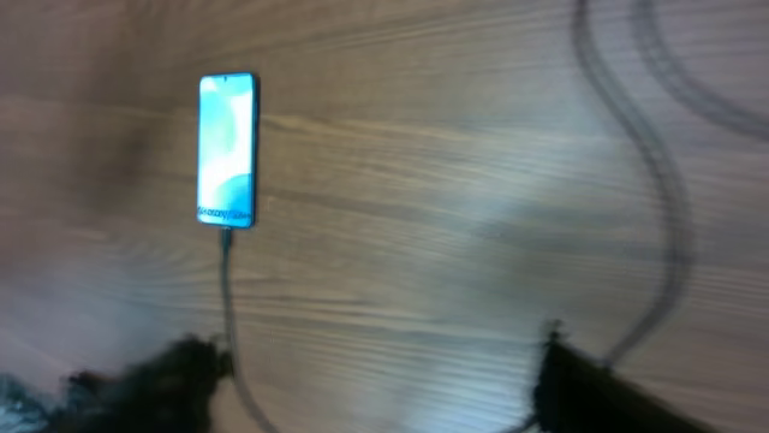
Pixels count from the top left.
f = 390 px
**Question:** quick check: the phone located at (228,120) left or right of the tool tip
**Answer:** Left

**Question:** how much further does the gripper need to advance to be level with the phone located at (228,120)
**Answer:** 33.7 cm

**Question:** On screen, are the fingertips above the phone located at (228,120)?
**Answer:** No

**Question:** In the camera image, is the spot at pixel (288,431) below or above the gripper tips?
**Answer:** Below

